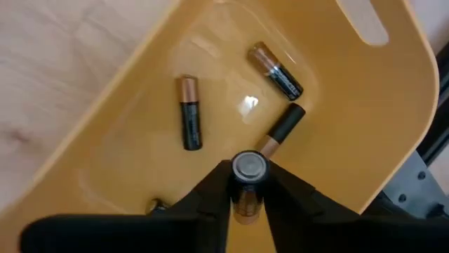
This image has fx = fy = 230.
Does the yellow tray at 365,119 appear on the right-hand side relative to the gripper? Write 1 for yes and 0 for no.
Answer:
1
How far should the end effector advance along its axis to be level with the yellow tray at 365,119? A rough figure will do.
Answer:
Approximately 4cm.
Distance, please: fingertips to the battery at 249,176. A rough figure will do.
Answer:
3cm.
